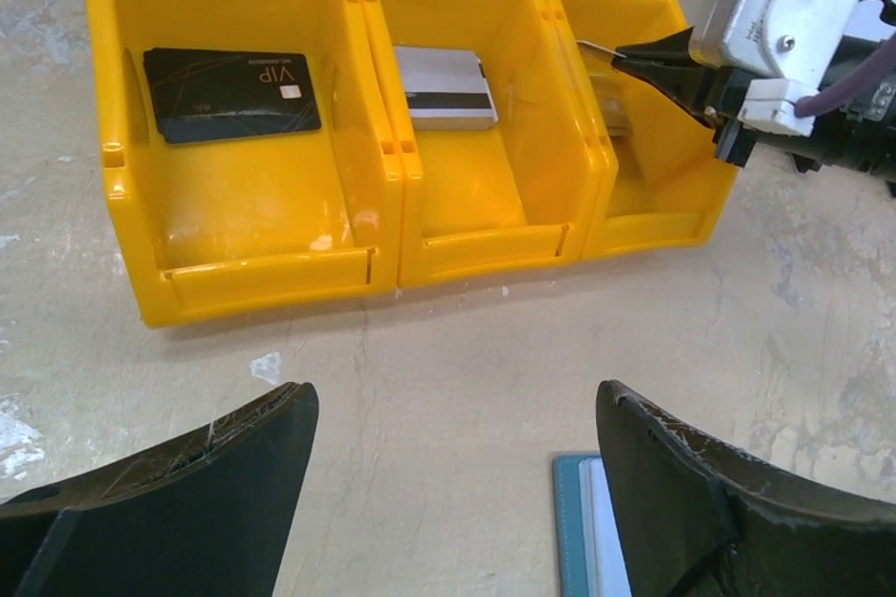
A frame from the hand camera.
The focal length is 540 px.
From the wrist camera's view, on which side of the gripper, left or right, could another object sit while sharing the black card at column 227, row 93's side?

Left.

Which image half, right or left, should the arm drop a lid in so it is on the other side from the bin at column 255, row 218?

Right.

